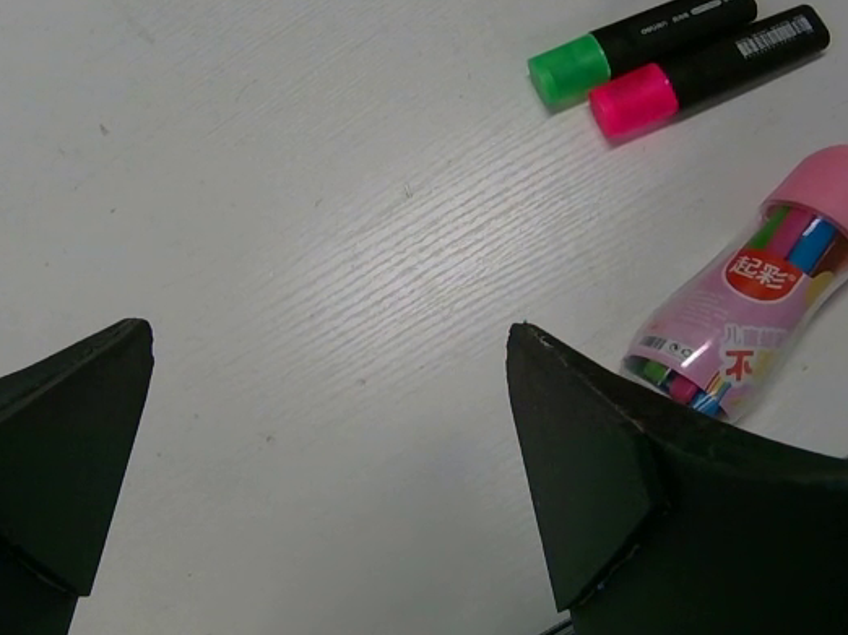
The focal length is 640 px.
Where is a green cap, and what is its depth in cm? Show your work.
Position in the image: (564, 72)
Endpoints: (535, 87), (605, 57)
Span in the image = sqrt((605 - 535)^2 + (87 - 57)^2) = 76 px
Real span: about 3.5 cm
Depth = focal length * real span / span in the image = 640 * 3.5 / 76 = 29.5 cm
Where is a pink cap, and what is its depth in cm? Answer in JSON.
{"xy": [835, 184], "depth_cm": 24.5}
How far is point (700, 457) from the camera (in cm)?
7.1
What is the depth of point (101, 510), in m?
0.12
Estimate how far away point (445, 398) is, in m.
0.30
